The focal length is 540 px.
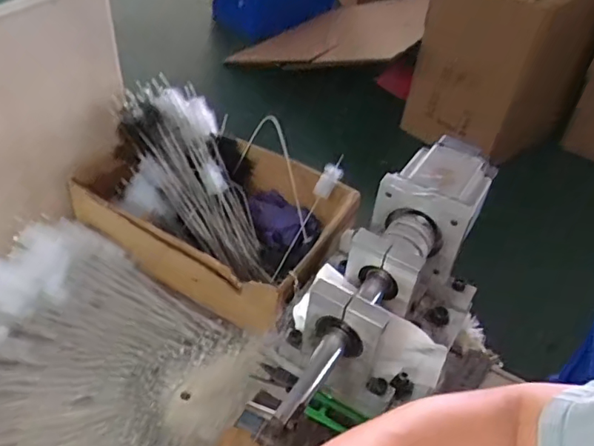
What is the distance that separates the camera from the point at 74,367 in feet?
1.650

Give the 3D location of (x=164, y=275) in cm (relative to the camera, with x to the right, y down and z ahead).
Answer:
(-14.6, 5.8, 60.0)

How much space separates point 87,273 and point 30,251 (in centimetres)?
5.8

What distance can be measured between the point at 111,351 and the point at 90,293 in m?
0.065

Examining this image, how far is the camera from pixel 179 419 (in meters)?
0.504

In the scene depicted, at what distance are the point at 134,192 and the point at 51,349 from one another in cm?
20.7

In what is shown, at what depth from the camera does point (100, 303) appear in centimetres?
54.6

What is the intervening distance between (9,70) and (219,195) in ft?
0.802

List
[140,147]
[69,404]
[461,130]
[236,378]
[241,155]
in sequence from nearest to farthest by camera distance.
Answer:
[69,404] < [236,378] < [140,147] < [241,155] < [461,130]

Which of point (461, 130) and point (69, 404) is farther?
point (461, 130)

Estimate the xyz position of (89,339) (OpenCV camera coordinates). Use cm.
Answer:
(-20.0, 11.2, 52.3)

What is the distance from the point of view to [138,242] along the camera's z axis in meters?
0.580

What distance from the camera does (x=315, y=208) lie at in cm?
66.2

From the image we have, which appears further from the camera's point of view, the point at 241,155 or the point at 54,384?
the point at 241,155

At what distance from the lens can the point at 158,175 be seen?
616 mm

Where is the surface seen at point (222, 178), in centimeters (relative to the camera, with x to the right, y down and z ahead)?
(-8.6, -5.2, 62.8)

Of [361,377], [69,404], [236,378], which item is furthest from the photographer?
[236,378]

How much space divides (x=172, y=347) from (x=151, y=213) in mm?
176

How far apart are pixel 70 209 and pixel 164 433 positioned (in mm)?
278

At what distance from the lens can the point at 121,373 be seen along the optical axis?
1.692 ft

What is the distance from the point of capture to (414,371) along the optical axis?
1.544 feet

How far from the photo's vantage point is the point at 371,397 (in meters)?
0.433

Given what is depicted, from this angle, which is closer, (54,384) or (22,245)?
(54,384)
